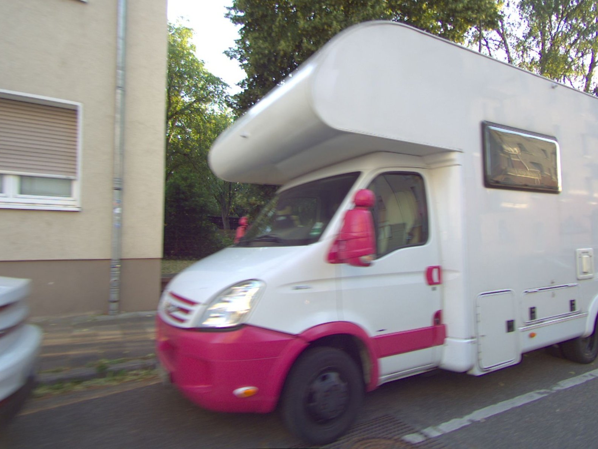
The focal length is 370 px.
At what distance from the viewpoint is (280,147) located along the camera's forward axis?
311cm

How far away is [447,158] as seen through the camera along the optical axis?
321cm

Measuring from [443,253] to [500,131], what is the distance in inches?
57.7

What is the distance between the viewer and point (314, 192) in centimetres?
350

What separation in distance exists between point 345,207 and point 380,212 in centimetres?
137

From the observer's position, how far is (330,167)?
10.7 ft

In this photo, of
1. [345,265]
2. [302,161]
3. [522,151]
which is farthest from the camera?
[522,151]

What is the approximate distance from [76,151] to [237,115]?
374cm

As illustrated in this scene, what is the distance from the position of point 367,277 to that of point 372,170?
86 cm

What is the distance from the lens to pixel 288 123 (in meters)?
2.62

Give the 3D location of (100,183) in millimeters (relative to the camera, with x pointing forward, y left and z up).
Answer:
(5750, 3135, 616)

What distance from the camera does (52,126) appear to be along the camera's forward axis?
5598 mm

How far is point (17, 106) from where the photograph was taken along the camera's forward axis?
548cm

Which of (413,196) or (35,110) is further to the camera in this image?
(35,110)

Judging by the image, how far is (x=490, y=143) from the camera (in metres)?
3.69

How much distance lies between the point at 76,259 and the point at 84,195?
0.96 metres

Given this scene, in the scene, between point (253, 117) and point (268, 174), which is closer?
point (253, 117)

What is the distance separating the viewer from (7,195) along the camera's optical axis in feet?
17.7

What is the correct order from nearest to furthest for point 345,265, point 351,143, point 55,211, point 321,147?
1. point 345,265
2. point 351,143
3. point 321,147
4. point 55,211

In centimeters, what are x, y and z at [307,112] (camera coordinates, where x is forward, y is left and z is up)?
(247, -6, 72)

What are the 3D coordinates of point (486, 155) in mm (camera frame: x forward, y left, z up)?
(3659, -1846, 648)

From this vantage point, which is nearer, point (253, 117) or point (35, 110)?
point (253, 117)

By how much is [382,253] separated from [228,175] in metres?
2.14
